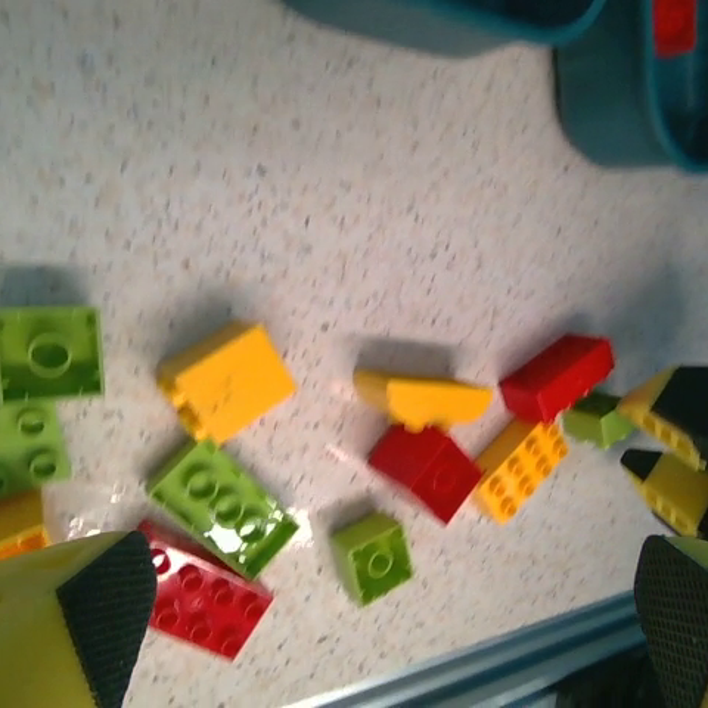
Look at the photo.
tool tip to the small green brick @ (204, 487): 0.166 m
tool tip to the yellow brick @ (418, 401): 0.172 m
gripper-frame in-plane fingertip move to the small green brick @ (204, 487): 0.079 m left, then 0.085 m down
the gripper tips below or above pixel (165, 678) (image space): above
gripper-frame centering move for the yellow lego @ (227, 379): 0.063 m left, then 0.034 m down
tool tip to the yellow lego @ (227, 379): 0.138 m
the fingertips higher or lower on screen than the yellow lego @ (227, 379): lower
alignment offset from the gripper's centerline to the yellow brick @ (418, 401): 0.010 m right, then 0.067 m down
